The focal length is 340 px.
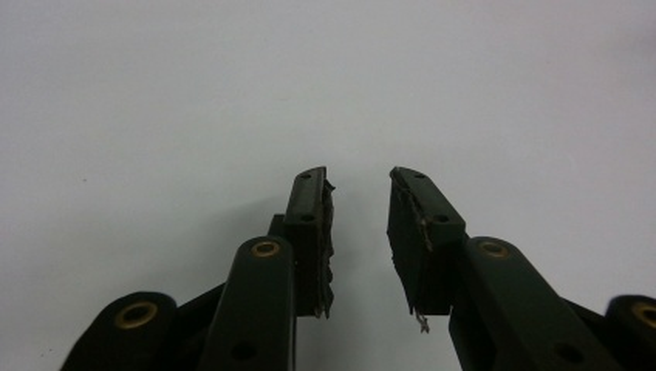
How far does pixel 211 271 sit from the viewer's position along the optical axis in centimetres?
12.4

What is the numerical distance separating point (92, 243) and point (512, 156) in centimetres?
18.8

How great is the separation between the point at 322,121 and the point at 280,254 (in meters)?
0.105

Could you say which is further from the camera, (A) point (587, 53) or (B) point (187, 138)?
(A) point (587, 53)

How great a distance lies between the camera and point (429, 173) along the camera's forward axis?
0.156m

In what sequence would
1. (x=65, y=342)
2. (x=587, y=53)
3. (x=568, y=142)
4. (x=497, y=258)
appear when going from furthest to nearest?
1. (x=587, y=53)
2. (x=568, y=142)
3. (x=65, y=342)
4. (x=497, y=258)

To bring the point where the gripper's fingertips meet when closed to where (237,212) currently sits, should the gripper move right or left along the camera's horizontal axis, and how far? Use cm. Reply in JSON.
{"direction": "left", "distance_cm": 4.6}

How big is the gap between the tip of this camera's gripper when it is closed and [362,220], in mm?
28

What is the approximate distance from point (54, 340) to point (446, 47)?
23.0cm

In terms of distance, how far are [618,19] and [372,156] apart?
0.230 metres

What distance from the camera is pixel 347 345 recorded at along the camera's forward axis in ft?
0.381

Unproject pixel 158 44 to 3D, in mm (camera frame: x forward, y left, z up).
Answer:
(180, 91, 77)

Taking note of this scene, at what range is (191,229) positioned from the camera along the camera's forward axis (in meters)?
0.131

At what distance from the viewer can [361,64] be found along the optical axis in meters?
0.188

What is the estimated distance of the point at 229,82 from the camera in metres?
0.171

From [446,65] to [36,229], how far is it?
21.0cm

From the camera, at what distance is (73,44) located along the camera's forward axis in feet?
0.569

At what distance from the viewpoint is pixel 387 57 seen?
0.193 meters

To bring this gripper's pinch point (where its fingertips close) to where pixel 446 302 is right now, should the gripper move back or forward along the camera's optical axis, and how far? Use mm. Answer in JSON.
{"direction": "back", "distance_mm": 33}

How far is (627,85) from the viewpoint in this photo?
0.665ft

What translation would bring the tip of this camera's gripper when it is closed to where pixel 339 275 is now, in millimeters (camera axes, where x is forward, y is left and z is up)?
(15, 5, -27)

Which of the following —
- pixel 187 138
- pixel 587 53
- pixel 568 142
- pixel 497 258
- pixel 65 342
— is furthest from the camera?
pixel 587 53

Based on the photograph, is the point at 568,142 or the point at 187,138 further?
the point at 568,142

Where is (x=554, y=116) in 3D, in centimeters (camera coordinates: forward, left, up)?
(18.3, -12.4, 3.8)

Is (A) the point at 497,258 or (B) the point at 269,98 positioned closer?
(A) the point at 497,258

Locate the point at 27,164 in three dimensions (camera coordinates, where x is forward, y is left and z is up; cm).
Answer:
(13.7, 12.4, 0.9)

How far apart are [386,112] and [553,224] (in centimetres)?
9.3
